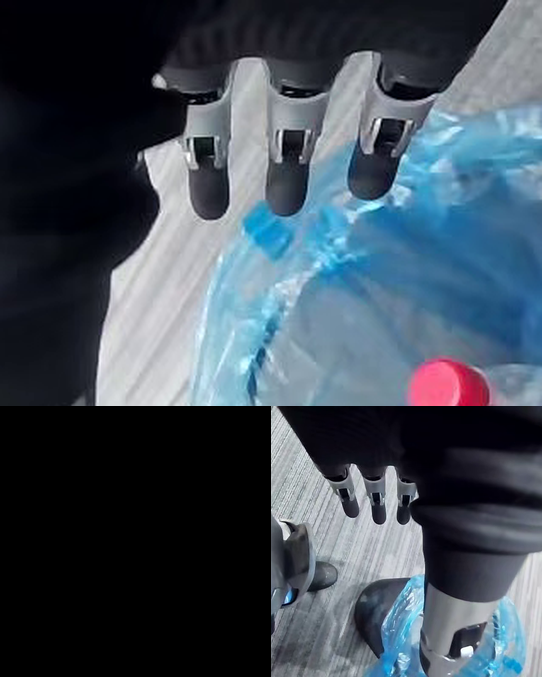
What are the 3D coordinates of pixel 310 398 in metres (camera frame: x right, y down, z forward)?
(0.021, 0.103, 0.260)

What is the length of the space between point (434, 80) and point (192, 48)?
0.185 feet

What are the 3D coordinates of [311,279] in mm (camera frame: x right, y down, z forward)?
(21, 40, 265)

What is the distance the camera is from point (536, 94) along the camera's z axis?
493 mm

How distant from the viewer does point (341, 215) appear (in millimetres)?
265

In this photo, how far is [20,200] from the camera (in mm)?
48

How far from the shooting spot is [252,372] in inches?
10.00

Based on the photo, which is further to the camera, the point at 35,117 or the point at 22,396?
the point at 22,396

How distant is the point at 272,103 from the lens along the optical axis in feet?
0.520

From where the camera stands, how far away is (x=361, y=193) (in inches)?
6.70

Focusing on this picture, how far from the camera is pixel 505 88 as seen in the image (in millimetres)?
520

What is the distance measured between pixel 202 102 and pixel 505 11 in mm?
516

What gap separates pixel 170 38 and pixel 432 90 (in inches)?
3.14

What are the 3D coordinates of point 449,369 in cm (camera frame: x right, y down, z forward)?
(6.9, 6.5, 19.6)

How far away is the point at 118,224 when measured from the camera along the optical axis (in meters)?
0.062

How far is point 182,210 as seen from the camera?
37.02 inches

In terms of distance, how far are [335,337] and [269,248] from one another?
6.0 cm

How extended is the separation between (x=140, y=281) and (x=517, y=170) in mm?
842
